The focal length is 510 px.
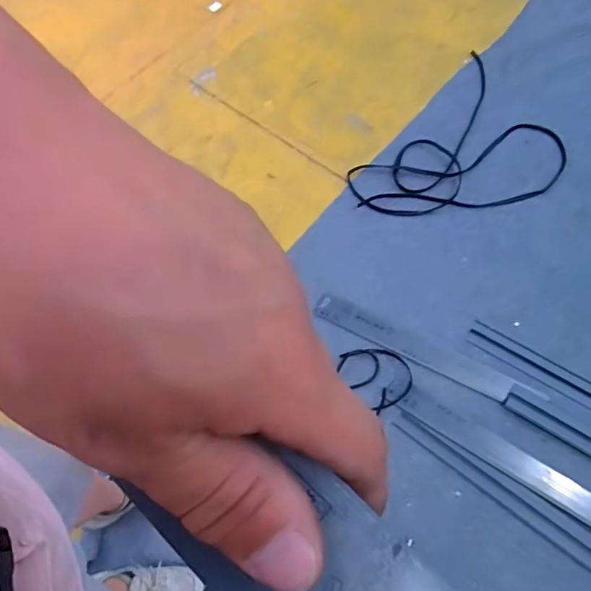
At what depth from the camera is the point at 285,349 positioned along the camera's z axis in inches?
4.80

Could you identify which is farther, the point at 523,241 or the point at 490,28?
the point at 490,28

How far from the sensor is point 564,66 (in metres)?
1.855

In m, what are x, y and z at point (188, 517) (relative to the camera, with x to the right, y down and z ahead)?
(-0.025, 0.052, 0.119)

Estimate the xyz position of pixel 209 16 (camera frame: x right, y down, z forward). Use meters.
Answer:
(-0.327, -1.066, 1.941)

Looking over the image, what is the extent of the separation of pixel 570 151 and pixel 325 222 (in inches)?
33.52

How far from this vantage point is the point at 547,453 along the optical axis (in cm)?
127.5

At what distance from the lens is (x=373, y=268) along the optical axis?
150.8 centimetres

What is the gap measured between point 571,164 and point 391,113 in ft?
1.978

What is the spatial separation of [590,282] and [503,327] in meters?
0.312

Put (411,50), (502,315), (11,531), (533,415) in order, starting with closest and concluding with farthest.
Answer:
(11,531) → (533,415) → (502,315) → (411,50)

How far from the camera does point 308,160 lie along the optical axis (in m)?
1.637

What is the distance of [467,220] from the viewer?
5.122 feet

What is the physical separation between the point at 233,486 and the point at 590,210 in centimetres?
174.9

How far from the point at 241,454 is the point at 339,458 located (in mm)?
28

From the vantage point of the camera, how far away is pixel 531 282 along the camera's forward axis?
149.2 centimetres

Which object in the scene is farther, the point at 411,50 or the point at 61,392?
the point at 411,50

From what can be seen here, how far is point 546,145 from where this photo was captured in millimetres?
1678

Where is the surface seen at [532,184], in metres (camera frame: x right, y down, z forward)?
(0.754, -0.352, 1.615)

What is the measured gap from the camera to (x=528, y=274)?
4.923ft

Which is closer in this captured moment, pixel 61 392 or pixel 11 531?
pixel 61 392

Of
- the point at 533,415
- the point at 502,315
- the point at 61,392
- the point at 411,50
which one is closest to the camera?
the point at 61,392

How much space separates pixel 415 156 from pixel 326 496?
1641 mm
